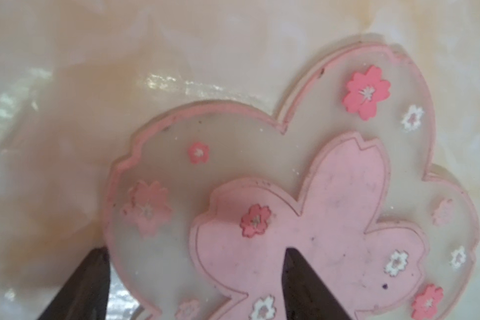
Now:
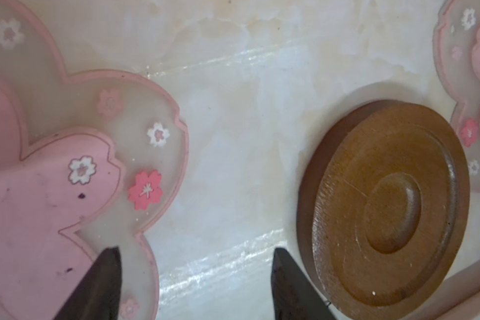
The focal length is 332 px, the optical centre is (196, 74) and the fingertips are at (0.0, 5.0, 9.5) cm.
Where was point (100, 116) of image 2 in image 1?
[431, 220]
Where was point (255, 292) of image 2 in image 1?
out of view
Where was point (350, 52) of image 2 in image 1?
out of view
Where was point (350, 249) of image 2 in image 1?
out of view
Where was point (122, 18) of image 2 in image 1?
[473, 137]
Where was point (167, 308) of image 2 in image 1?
out of view
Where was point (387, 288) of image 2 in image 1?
out of view
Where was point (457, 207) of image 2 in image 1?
out of view
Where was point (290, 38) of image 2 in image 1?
out of view
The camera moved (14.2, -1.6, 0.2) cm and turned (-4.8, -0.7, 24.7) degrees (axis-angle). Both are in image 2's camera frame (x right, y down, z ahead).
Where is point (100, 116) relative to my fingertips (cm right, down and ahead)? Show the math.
Match in image 1: (431, 220)
Lens distortion: small
Corrected for the turn = (431, 220) rotated by (4.8, 0.7, -24.7) degrees = (466, 80)
Parallax in x = 466 - 100 = 366 px
Pixels from centre = 466 - 196 = 270 px
Depth = (focal length × move right - pixels from centre × move ahead) / parallax = (332 × 14.2 - 270 × 0.2) / 366 = (4714.4 - 54) / 366 = 4660.4 / 366 = 12.7 cm
Right of the camera = (x - centre x) × depth / focal length = (100 - 196) × 12.7 / 332 = -3.7 cm
Down from the camera = (y - centre y) × depth / focal length = (116 - 74) × 12.7 / 332 = 1.6 cm
From the fingertips = (right, down, depth) - fingertips = (-3.7, 1.6, 12.7) - (0.0, 5.0, 9.5) = (-3.7, -3.4, 3.2) cm
If I closed now, would that point be between the fingertips? no
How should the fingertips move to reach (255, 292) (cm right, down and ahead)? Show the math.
Match in image 1: out of view, so can't triangulate
Estimated depth ≈ 15.9 cm
Right of the camera ≈ 2.8 cm
Down from the camera ≈ 9.8 cm
From the fingertips = (right, down, depth) - fingertips = (2.8, 9.8, 15.9) - (0.0, 5.0, 9.5) = (2.8, 4.8, 6.4) cm
If I closed now, would that point be between the fingertips? no
